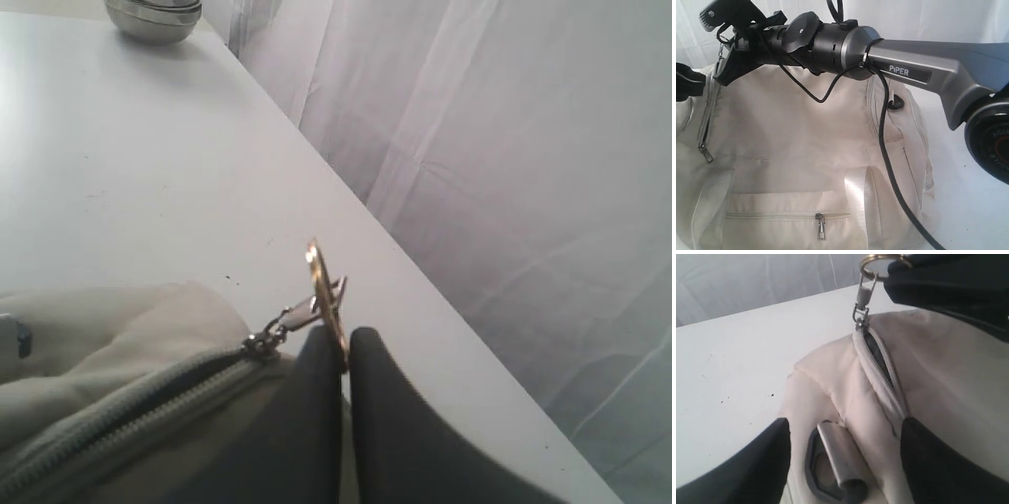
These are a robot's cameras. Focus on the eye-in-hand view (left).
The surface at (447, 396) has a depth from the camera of 45.3 centimetres.
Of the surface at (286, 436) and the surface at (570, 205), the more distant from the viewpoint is the surface at (570, 205).
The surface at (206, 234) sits 50.7 centimetres from the camera.
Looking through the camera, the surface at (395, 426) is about 7.7 centimetres away.
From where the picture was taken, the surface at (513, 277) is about 58.1 centimetres away.
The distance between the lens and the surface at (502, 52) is 56.1 centimetres.
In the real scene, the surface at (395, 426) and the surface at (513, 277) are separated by 54.0 centimetres, point to point.
